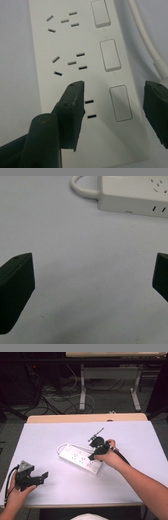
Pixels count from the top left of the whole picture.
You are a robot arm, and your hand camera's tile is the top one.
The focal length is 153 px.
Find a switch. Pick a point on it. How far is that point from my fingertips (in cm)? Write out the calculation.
Where the fingertips would meet: pixel (112, 92), depth ~ 11.2 cm
Switch: pixel (120, 103), depth ~ 12.9 cm
Forward = object depth - fingertip depth = 12.9 - 11.2 = 1.7 cm
Right of the fingertips ~ 0.8 cm
Down from the fingertips ~ 1.0 cm
Total distance = sqrt(forward**2 + right**2 + down**2) = sqrt(1.7**2 + 0.8**2 + 1.0**2) = 2.1 cm
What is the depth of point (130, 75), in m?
0.133
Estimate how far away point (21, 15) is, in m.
0.180
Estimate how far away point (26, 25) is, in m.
0.177
